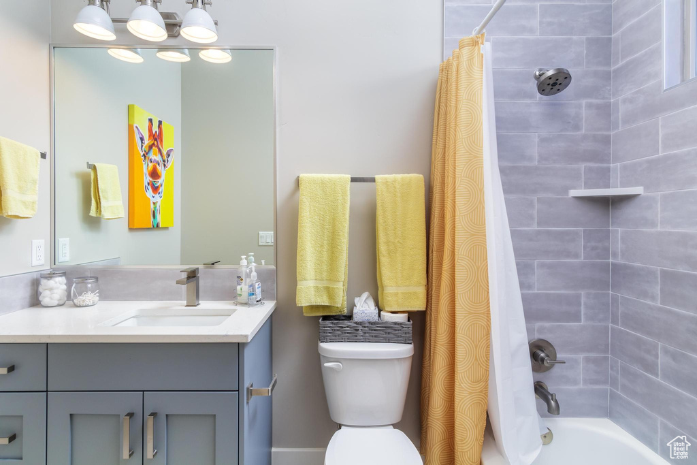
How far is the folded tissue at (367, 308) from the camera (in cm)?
151.9
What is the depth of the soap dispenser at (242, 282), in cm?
155.0
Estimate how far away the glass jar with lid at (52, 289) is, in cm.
149.1
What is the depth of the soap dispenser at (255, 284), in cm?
153.4
